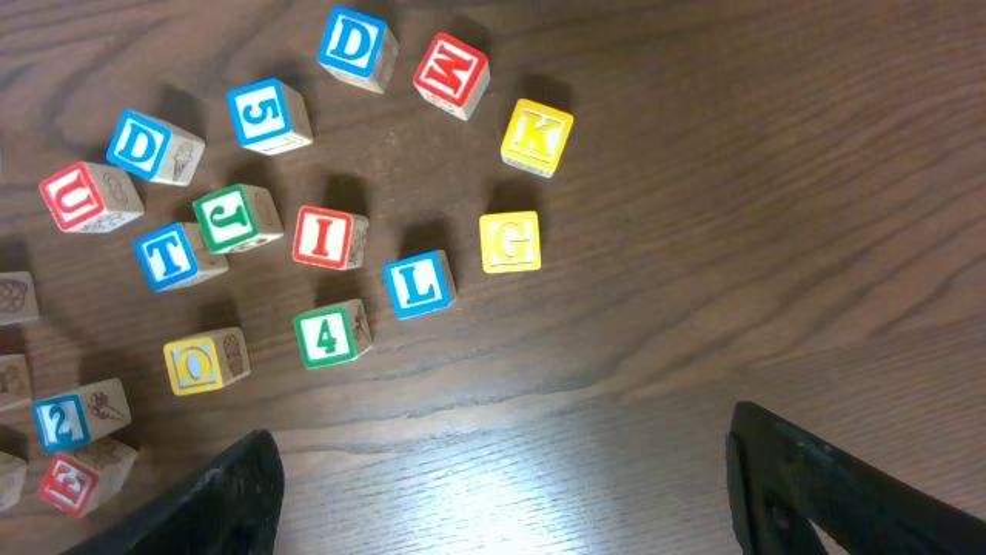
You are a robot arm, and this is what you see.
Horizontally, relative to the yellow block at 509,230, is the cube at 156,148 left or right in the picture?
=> left
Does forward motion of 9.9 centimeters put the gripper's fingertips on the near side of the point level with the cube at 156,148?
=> yes
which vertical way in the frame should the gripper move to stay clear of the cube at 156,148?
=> down
